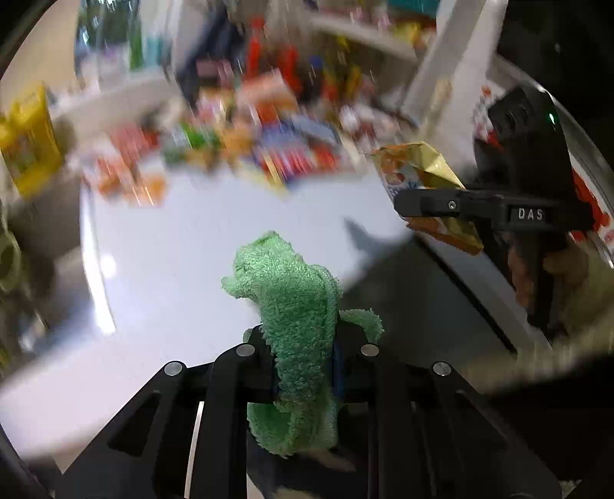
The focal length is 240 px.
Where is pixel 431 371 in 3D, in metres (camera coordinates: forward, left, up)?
(0.065, -0.042, -0.041)

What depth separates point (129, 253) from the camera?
22.5cm

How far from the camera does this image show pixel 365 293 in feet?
0.95

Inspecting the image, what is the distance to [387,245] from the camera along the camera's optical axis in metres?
0.35

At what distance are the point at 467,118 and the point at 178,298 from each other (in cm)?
101.8

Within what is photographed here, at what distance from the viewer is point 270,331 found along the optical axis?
86mm

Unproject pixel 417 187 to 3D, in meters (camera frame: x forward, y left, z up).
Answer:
(0.143, -0.073, 0.042)

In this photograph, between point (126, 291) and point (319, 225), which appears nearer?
point (126, 291)

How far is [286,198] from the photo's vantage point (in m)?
0.35

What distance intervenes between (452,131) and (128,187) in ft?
3.35

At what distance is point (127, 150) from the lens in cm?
30.7

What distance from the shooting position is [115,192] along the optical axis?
0.27 meters

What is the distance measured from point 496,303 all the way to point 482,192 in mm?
405

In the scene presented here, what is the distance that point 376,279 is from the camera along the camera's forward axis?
306 millimetres

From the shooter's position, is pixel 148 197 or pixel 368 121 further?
pixel 368 121

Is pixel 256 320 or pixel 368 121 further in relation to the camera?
pixel 368 121

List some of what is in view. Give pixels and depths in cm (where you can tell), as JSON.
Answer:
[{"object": "white counter", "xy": [215, 245], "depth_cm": 26.8}, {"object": "green fluffy cloth", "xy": [295, 318], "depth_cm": 8.6}, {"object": "yellow bottle", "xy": [27, 141]}]

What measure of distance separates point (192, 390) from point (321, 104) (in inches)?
27.98
